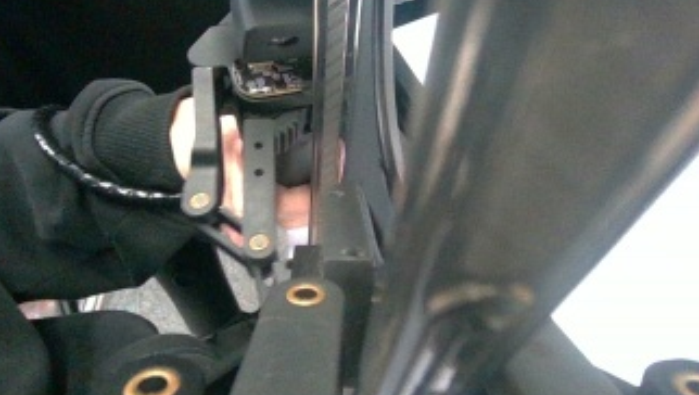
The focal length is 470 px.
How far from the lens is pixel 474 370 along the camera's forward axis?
0.063 m

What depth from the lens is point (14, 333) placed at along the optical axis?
285 millimetres

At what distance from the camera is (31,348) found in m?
0.288

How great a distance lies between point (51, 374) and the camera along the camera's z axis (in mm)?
285

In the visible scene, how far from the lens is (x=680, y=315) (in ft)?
0.699

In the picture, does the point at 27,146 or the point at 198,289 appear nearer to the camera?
the point at 27,146

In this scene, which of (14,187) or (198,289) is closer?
(14,187)

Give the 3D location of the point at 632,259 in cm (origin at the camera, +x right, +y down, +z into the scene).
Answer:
(13.8, 3.0, 23.7)

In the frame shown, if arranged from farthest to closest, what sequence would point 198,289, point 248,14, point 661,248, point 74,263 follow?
point 198,289, point 74,263, point 661,248, point 248,14

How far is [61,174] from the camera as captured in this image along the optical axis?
0.266m

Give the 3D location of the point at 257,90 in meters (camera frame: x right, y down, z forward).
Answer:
(-0.032, -0.037, 0.160)

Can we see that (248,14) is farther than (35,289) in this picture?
No

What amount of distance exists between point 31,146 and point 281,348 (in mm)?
283

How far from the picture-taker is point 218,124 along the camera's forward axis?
0.157 m

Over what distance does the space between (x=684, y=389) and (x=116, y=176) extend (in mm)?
256

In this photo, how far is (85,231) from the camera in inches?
10.92

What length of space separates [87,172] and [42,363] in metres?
0.133

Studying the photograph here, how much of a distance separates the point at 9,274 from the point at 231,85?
0.245 metres

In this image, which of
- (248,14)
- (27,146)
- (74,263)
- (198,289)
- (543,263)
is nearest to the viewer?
(543,263)

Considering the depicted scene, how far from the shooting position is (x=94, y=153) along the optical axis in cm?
24.8

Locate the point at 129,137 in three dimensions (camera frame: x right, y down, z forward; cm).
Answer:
(-11.4, -3.1, 23.9)

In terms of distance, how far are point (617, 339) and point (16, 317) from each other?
0.343 metres

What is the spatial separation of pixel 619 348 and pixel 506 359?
0.600 feet
